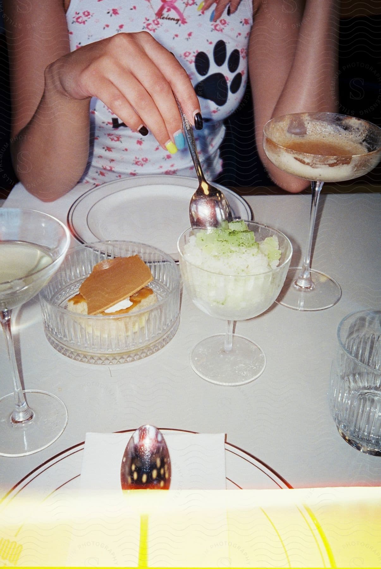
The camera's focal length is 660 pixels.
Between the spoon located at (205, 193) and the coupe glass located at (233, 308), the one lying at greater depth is the spoon.
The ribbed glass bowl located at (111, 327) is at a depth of 534 mm.
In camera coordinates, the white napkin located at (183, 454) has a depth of 469 mm.
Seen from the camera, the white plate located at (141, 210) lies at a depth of 761 mm.
